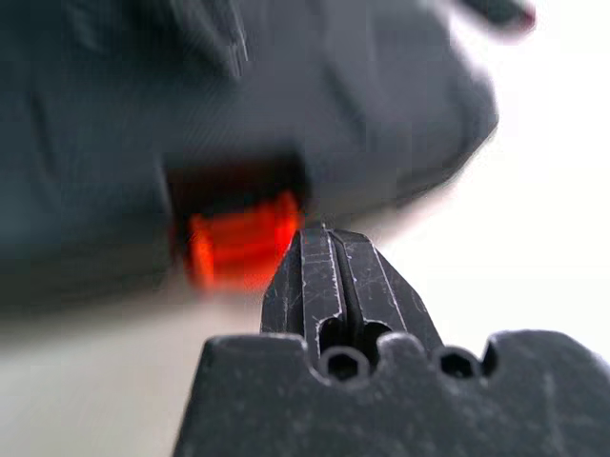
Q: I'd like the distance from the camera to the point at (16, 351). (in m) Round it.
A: 0.11 m
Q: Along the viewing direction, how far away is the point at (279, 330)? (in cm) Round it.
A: 6 cm
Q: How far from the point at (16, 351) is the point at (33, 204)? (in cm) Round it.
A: 5 cm
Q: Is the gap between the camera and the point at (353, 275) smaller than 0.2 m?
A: yes
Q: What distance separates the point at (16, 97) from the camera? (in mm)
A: 105 mm
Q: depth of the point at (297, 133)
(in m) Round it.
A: 0.12 m
